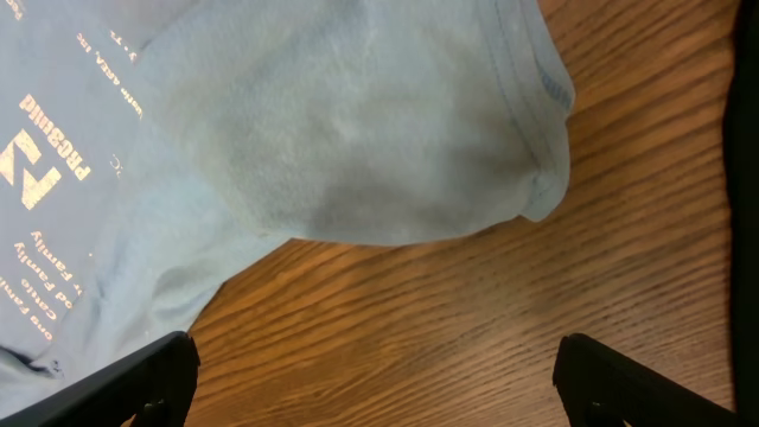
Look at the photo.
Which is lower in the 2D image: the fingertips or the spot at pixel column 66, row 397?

the spot at pixel column 66, row 397

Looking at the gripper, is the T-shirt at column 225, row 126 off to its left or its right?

left

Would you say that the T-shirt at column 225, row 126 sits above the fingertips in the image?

yes

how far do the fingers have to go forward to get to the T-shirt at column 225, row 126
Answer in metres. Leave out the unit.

0.125

